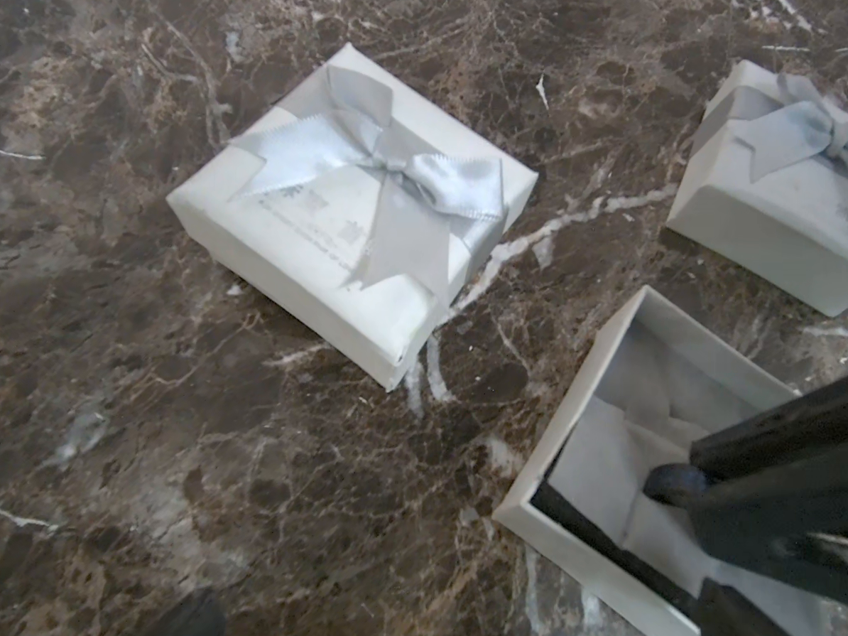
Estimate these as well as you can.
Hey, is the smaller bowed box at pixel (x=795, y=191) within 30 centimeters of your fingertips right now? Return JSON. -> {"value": true}
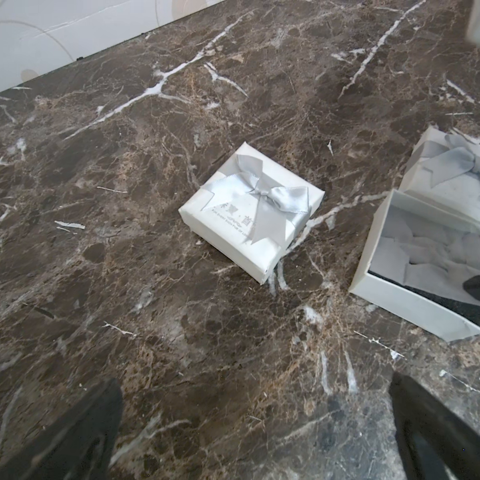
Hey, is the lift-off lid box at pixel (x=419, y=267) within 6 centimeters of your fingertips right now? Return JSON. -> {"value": false}
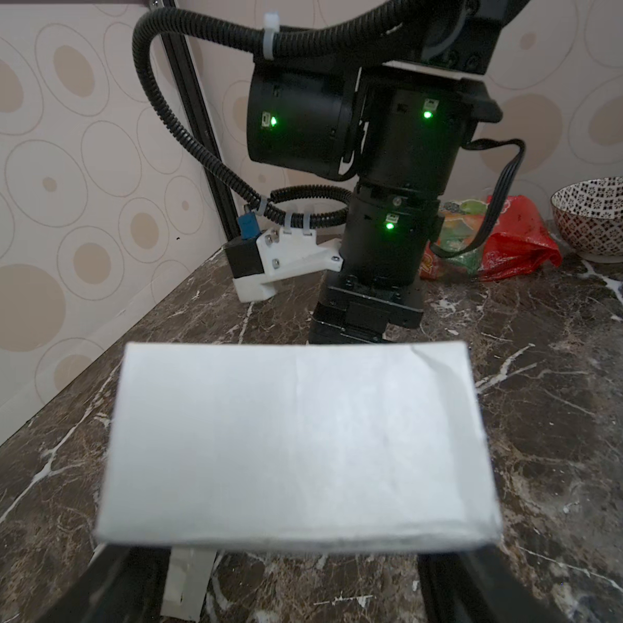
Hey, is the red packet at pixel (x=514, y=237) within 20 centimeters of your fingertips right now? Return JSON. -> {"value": false}
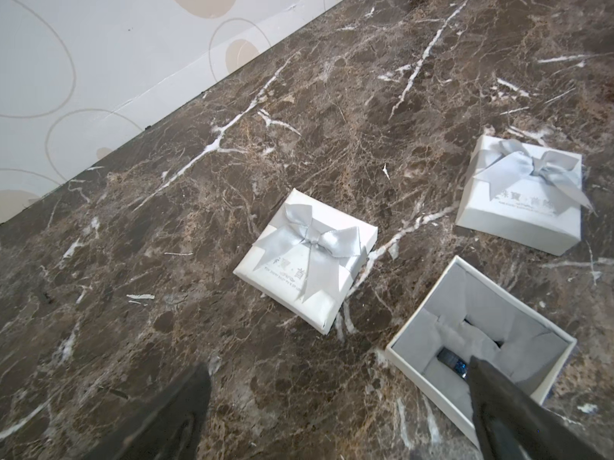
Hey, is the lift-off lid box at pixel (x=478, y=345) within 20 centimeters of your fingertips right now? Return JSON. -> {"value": true}
